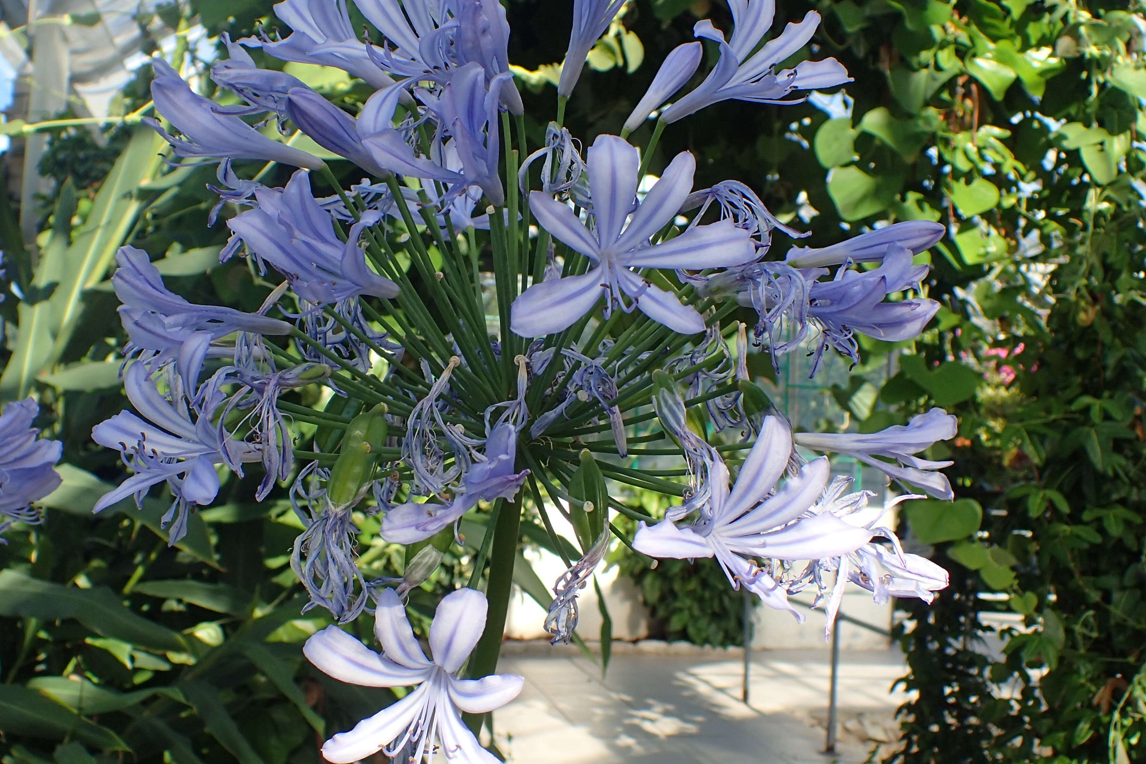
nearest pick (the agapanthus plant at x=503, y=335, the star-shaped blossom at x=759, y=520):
The star-shaped blossom.
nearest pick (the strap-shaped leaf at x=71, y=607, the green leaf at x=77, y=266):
The strap-shaped leaf.
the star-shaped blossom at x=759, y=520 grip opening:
4 cm.
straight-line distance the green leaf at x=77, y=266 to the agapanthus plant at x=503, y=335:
65 cm.
